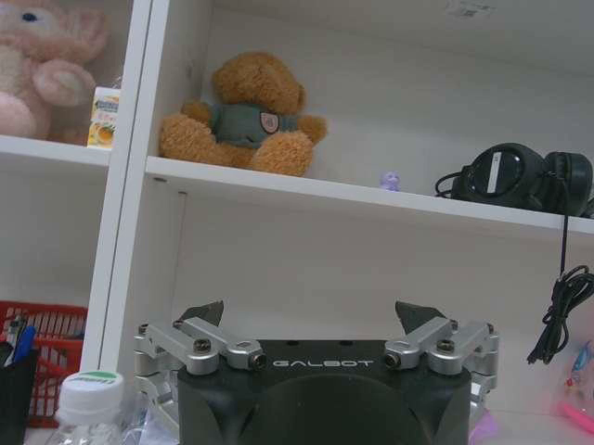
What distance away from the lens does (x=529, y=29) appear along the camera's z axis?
59.6cm

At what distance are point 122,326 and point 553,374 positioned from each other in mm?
764

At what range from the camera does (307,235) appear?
0.651 meters

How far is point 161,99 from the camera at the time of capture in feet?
1.390

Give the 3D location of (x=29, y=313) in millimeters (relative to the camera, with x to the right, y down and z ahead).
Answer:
(-433, 146, 588)

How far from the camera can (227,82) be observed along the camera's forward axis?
56.4cm

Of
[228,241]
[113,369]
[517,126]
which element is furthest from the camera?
[517,126]

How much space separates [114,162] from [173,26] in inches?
7.11

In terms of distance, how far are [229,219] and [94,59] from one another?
334mm

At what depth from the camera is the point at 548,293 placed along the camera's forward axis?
2.270 feet

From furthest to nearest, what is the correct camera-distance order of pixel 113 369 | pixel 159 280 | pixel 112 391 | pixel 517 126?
pixel 517 126 > pixel 159 280 > pixel 113 369 > pixel 112 391

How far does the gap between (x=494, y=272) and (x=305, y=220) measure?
372mm

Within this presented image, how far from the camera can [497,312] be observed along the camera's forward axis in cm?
68.2

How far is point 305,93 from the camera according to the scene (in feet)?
2.162

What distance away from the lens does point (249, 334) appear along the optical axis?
2.087ft

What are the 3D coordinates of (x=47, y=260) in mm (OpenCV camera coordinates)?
(-415, 61, 606)

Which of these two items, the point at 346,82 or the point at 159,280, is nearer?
the point at 159,280

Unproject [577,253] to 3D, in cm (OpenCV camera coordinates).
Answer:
(55.1, 5.6, 70.0)

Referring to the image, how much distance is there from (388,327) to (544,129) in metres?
0.494

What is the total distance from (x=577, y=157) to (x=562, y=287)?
0.197m

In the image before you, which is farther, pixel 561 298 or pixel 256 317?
pixel 256 317

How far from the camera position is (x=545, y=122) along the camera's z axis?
2.315 ft

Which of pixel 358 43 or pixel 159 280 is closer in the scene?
pixel 159 280
